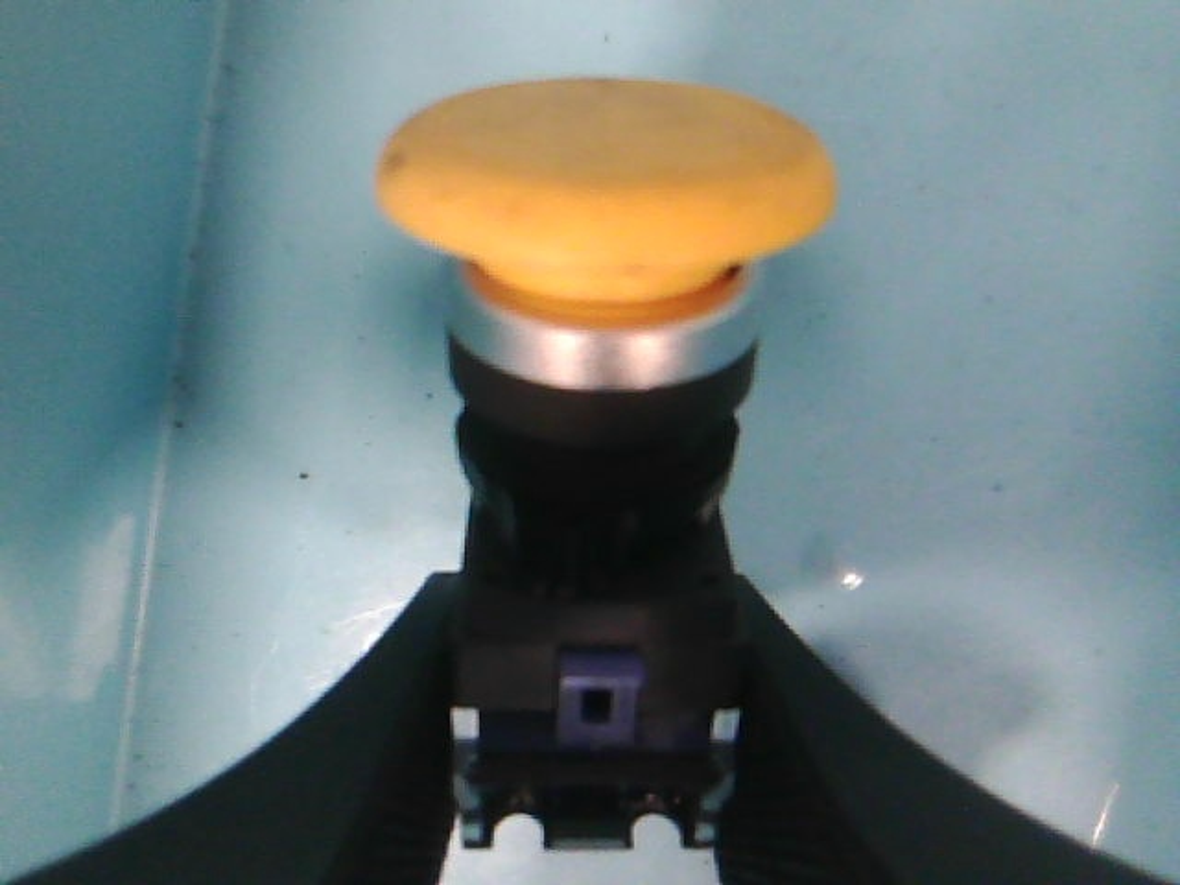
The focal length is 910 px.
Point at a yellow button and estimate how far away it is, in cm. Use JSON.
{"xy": [607, 277], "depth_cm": 7.8}
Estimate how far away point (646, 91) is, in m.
0.10
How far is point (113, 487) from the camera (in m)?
0.16
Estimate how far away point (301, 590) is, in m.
0.17
